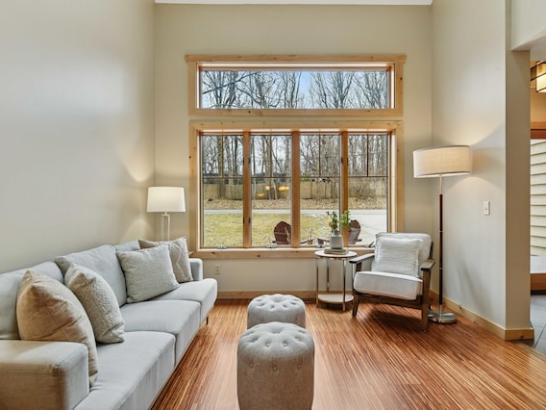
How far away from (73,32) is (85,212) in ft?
4.65

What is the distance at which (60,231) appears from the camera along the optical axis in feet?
7.74

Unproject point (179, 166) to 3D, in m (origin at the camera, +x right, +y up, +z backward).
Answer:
(-1.22, 0.51, -4.20)

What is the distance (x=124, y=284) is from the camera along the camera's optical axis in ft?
8.42

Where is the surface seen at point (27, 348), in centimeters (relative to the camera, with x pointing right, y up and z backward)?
(-97, -57, -128)

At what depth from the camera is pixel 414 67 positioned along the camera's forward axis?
416cm

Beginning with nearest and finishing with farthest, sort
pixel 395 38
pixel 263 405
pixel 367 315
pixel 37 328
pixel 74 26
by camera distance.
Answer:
1. pixel 37 328
2. pixel 263 405
3. pixel 74 26
4. pixel 367 315
5. pixel 395 38

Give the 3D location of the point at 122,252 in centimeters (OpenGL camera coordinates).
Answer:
(-124, -39, -266)

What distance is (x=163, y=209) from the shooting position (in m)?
3.59

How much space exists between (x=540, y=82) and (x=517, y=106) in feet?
4.42

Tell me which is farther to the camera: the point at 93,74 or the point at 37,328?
the point at 93,74

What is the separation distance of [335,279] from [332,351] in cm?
156

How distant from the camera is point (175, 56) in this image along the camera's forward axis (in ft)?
13.7

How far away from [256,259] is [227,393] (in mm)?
2134

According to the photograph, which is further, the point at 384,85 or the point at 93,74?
the point at 384,85

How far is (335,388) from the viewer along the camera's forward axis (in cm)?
211

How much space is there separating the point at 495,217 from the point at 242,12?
379 cm

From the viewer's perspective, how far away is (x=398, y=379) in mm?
2199

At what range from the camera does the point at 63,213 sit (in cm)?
240

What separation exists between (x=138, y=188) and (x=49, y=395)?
9.17 feet

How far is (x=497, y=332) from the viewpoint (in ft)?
9.46

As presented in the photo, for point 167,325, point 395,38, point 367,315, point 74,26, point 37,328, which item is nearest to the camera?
point 37,328

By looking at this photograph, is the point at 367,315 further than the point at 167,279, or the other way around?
the point at 367,315
